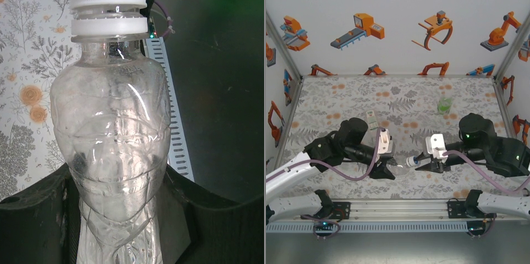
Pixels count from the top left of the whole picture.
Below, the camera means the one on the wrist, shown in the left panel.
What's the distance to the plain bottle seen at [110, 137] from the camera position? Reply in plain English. The depth is 80mm.
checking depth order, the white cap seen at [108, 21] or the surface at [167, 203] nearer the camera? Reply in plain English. The white cap seen at [108, 21].
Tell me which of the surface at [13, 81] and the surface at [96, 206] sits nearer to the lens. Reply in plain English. The surface at [96, 206].
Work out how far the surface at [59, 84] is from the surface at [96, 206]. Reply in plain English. Best guess: 51mm.
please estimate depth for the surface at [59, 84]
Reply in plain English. It's about 87mm away.
